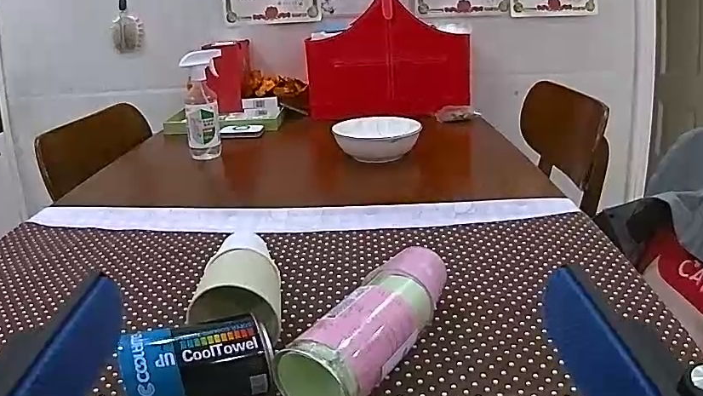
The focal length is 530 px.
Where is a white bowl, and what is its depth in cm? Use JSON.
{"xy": [398, 137], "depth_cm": 93.4}
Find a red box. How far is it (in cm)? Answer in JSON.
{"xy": [389, 64], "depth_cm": 128.5}
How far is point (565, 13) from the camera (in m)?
1.439
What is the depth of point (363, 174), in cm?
90.7
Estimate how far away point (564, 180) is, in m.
1.130
